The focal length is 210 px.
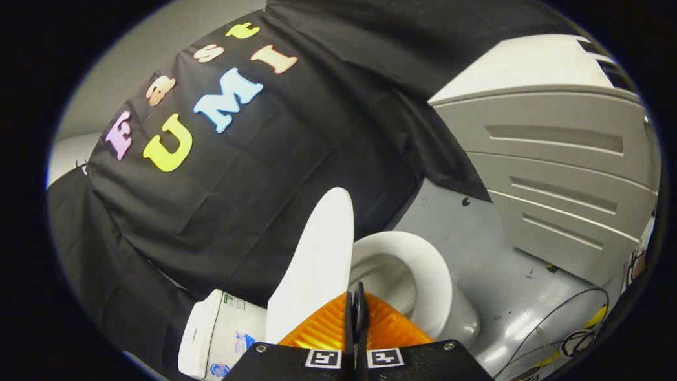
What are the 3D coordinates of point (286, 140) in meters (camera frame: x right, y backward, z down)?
(-0.282, -1.081, -0.309)

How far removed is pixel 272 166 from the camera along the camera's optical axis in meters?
1.076

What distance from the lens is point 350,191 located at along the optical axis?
3.940ft

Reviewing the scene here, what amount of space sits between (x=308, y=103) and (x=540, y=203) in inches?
44.97

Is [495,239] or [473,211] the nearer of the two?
[495,239]

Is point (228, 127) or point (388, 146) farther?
point (388, 146)

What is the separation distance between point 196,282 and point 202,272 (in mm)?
92

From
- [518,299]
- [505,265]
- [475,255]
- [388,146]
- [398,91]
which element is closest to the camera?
[518,299]

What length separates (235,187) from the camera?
103.0 cm

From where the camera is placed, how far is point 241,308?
458mm

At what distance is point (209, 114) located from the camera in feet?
3.096

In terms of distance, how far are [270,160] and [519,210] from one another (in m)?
1.070

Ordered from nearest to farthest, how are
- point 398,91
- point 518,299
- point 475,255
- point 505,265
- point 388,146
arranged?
1. point 518,299
2. point 505,265
3. point 475,255
4. point 398,91
5. point 388,146

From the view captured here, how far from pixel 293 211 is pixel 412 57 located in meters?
1.049

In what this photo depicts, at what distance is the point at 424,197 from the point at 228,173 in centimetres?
103.8

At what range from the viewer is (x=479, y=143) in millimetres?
284

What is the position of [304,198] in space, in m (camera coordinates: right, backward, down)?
(-0.183, -1.138, 0.050)

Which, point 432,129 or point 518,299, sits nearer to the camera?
point 518,299

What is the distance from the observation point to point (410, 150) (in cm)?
121.7

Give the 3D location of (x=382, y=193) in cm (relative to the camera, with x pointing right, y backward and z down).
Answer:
(26.4, -125.6, 2.1)

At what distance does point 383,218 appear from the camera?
1273 millimetres

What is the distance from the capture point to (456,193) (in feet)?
2.879

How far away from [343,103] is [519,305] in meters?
1.328
